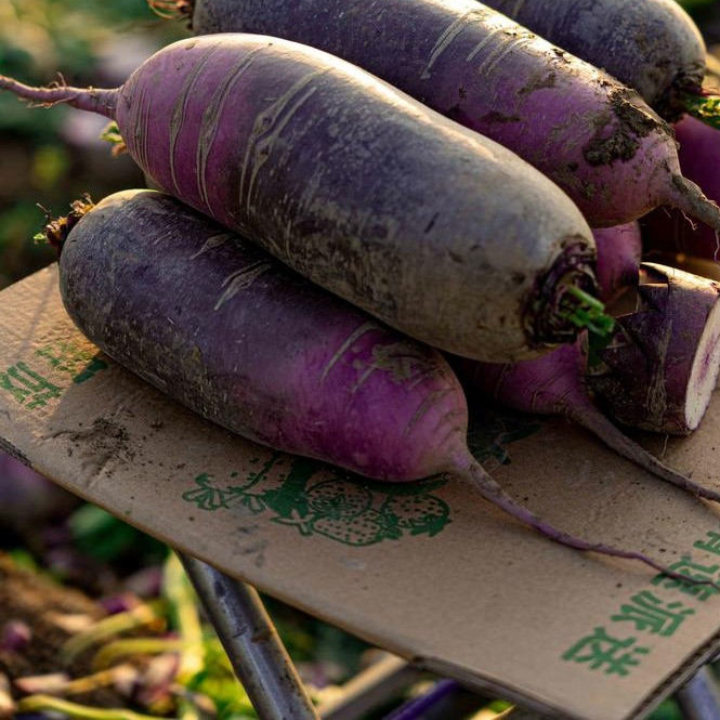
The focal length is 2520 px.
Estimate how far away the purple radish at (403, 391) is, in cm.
97.6
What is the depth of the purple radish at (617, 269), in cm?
102.5
